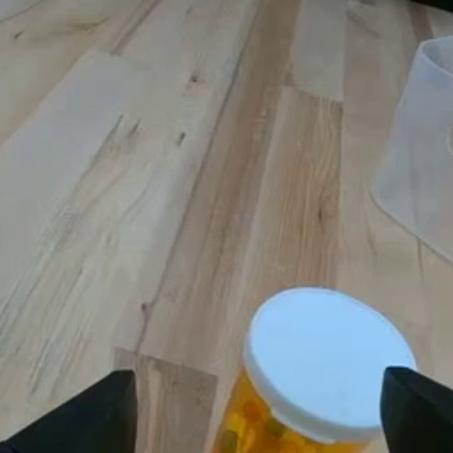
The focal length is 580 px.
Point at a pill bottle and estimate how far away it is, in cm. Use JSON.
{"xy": [302, 425], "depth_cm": 14.3}
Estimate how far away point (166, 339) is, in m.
0.23
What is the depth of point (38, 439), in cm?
7.7
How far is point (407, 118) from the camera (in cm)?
29.1
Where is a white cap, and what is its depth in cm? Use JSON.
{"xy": [325, 343], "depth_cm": 15.5}
